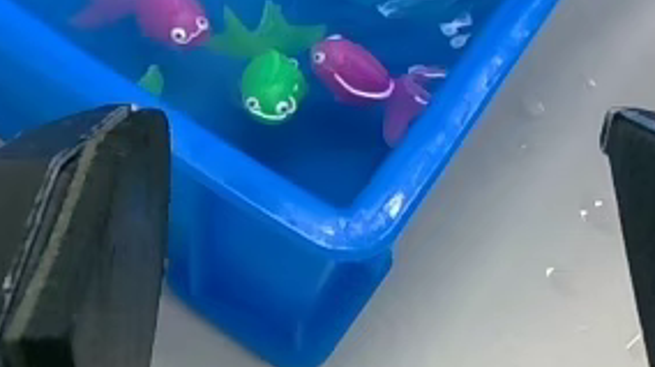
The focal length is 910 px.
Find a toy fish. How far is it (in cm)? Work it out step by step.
Location: (270, 77)
Edges: (255, 119), (286, 57)
Size in pixels = √((286 - 255)² + (119 - 57)²) = 69 px
Actual size ≈ 1.9 cm
Distance from the camera = focal length · actual size / size in pixels = 910 · 1.9 / 69 = 25.1 cm
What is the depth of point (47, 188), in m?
0.068
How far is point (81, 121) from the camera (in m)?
0.082
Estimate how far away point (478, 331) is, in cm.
25.3
